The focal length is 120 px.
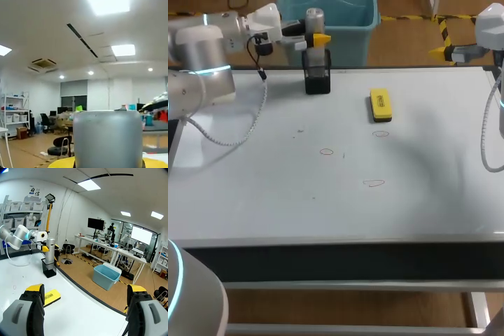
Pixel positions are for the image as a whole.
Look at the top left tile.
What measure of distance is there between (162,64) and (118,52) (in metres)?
1.752

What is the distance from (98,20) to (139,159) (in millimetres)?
2442

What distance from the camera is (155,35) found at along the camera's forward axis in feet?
7.456

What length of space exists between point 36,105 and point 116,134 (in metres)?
5.456

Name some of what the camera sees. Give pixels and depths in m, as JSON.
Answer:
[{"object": "probe", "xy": [107, 159], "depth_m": 0.061}]

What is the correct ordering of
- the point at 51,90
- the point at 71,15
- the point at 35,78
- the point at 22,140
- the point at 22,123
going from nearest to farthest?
the point at 71,15, the point at 22,140, the point at 22,123, the point at 35,78, the point at 51,90

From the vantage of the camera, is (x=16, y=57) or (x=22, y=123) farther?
(x=22, y=123)

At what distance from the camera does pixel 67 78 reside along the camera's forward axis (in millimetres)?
5545

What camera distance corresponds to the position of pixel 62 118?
4.627m

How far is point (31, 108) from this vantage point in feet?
15.533

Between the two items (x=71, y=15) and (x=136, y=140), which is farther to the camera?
(x=71, y=15)

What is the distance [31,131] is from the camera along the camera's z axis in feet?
13.669

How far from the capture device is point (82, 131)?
75mm

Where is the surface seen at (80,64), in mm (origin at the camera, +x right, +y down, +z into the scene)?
(-145, -693, 4237)

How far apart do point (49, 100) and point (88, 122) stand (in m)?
5.891

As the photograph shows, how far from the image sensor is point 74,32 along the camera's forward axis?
2.500m

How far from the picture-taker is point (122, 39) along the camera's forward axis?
2.675 meters

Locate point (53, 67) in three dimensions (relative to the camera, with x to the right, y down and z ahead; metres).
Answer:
(-1.134, -0.650, 4.437)
